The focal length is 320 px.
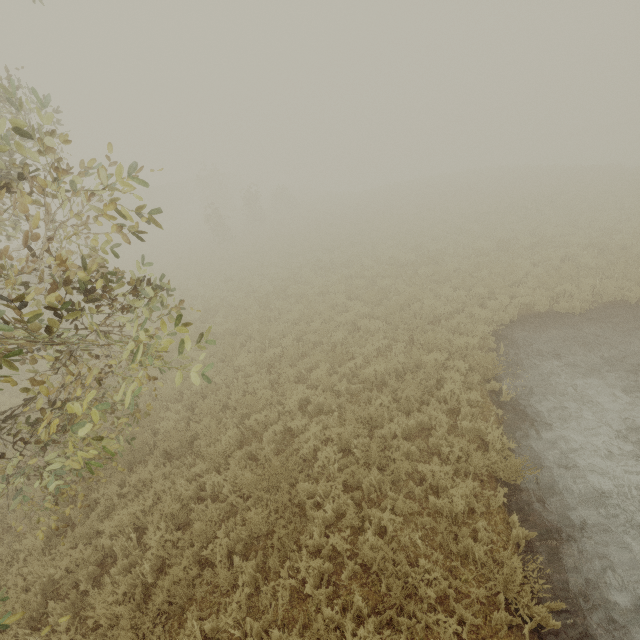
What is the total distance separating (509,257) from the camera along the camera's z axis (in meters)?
13.6

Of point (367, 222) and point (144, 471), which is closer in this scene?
point (144, 471)

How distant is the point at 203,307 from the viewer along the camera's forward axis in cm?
1521

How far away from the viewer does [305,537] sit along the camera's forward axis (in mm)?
5465

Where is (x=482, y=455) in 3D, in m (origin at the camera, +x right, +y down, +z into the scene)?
(3.07, 2.56, 6.05)

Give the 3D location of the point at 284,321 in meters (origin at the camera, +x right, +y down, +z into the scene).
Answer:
(-1.38, 0.06, 12.45)

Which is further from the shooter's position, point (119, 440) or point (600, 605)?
point (119, 440)

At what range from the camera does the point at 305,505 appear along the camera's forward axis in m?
5.94

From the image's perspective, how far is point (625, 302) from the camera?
9.90 meters

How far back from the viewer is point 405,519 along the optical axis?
17.8 feet

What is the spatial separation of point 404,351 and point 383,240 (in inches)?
474

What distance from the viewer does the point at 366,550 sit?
478cm

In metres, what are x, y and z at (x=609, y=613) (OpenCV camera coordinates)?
(3.71, 3.76, 4.10)

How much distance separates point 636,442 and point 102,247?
30.2ft

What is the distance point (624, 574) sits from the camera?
4.43m

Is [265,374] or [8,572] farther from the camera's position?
[265,374]

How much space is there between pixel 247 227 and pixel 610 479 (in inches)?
1247

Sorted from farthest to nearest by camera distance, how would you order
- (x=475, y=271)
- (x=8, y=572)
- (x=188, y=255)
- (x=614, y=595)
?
(x=188, y=255), (x=475, y=271), (x=8, y=572), (x=614, y=595)

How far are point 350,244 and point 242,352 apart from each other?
37.6 ft

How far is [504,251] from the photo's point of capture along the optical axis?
49.0 ft

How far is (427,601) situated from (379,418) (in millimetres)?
3276

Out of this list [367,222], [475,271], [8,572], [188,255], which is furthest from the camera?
[188,255]

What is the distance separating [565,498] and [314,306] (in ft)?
30.9
